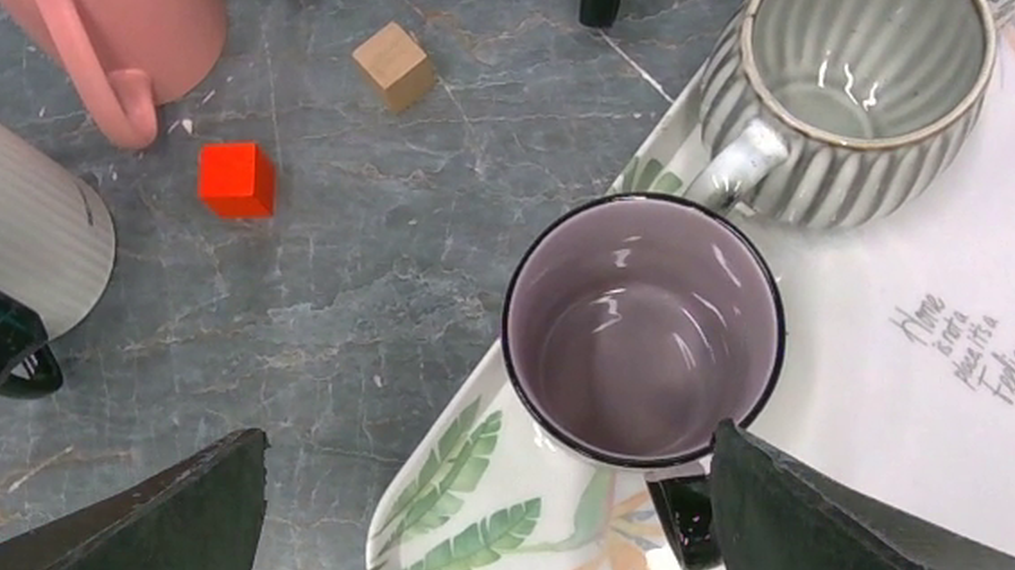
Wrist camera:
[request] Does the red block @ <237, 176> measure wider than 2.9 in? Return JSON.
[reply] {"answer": false}
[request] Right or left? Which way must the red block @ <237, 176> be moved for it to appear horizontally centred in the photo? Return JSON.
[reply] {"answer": "right"}
